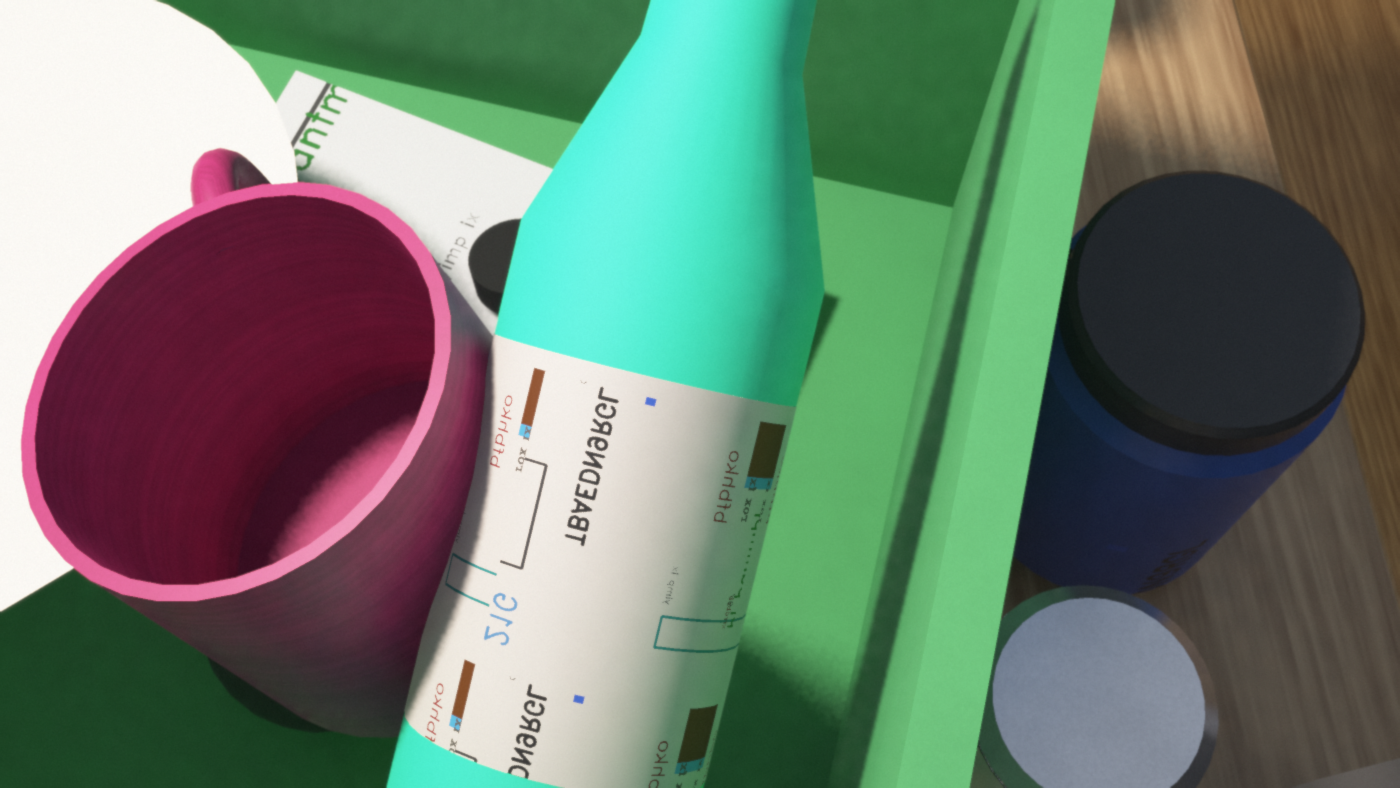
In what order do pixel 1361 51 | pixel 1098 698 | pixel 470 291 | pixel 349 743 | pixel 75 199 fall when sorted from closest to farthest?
pixel 1098 698
pixel 75 199
pixel 349 743
pixel 470 291
pixel 1361 51

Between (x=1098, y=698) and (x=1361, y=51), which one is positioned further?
(x=1361, y=51)

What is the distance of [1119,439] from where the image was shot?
0.418 metres

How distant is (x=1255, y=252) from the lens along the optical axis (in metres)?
0.418

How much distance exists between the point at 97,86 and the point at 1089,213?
0.306 meters

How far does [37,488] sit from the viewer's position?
1.060 feet

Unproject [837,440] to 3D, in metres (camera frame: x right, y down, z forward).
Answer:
(0.042, 0.014, 0.530)

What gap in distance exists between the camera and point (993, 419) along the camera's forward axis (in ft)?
0.981

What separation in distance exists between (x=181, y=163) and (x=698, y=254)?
0.190m

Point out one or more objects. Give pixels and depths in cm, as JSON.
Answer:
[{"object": "jar", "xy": [1182, 375], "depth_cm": 40.5}]

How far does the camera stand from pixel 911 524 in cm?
39.2

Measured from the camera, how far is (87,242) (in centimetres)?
43.9

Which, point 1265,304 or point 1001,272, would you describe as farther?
point 1265,304

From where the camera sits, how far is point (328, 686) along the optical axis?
343mm

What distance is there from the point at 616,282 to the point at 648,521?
43 mm

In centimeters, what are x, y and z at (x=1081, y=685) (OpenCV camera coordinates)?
(8.1, 6.2, 36.9)

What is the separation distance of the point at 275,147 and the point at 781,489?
18.3 centimetres

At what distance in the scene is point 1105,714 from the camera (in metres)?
0.367
